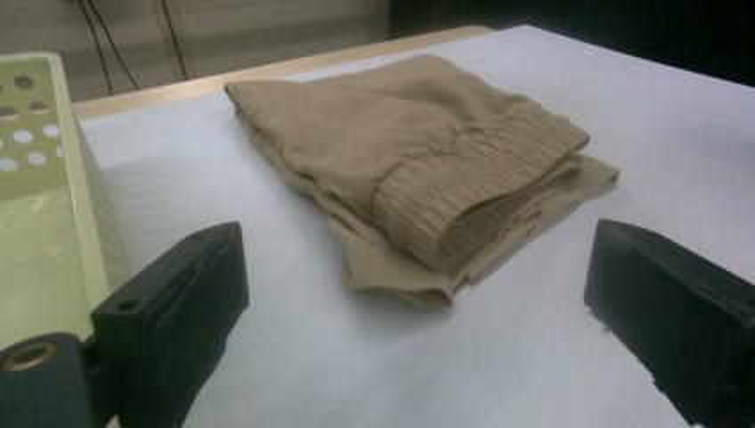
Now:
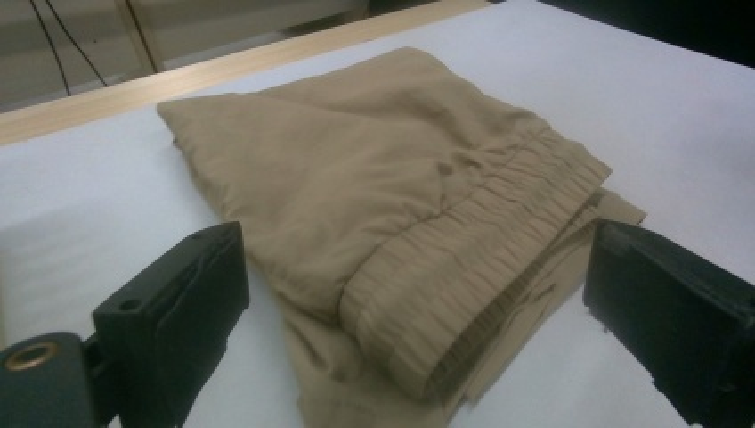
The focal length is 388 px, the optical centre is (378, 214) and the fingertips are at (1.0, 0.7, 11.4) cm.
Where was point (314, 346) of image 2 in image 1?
[352, 228]
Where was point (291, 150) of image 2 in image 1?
[331, 117]
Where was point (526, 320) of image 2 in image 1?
[516, 234]
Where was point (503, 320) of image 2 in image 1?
[497, 230]
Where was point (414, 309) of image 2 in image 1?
[429, 195]
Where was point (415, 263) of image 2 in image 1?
[431, 173]
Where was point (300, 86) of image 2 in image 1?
[336, 79]
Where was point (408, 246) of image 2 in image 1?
[425, 165]
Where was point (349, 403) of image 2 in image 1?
[380, 258]
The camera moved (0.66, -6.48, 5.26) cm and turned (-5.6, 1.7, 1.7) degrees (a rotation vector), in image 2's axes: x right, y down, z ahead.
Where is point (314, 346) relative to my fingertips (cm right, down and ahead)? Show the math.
Match in image 1: (352, 228)
Lens distortion: small
With the camera's turn undone = (352, 228) rotated by (5.6, -1.7, -1.7) degrees = (340, 191)
Parallax in y = 191 - 346 = -155 px
Pixels from centre = 191 - 214 = -23 px
Depth = (focal length * move down - pixels from centre * move ahead) / parallax = (388 * (-6.48) - (-23) * 5.26) / (-155) = (-2514.24 - (-120.98)) / (-155) = -2393.26 / (-155) = 15.4 cm
Right of the camera = (x - centre x) * depth / focal length = (314 - 378) * 15.4 / 388 = -2.5 cm
Down from the camera = (y - centre y) * depth / focal length = (346 - 214) * 15.4 / 388 = 5.2 cm
Offset = (right, down, depth) - fingertips = (-2.5, 5.2, 15.4) - (1.0, 0.7, 11.4) = (-3.5, 4.5, 4.0) cm
Would closing now pinch that exact spot? no
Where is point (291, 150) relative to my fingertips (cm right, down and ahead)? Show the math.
Match in image 1: (331, 117)
Lens distortion: small
With the camera's turn undone = (331, 117) rotated by (5.6, -1.7, -1.7) degrees = (314, 77)
Parallax in y = 77 - 150 = -73 px
Pixels from centre = 77 - 214 = -137 px
Depth = (focal length * move down - pixels from centre * move ahead) / parallax = (388 * (-6.48) - (-137) * 5.26) / (-73) = (-2514.24 - (-720.62)) / (-73) = -1793.62 / (-73) = 24.6 cm
Right of the camera = (x - centre x) * depth / focal length = (291 - 378) * 24.6 / 388 = -5.5 cm
Down from the camera = (y - centre y) * depth / focal length = (150 - 214) * 24.6 / 388 = -4.1 cm
Offset = (right, down, depth) - fingertips = (-5.5, -4.1, 24.6) - (1.0, 0.7, 11.4) = (-6.5, -4.8, 13.2) cm
Would closing now pinch that exact spot? no
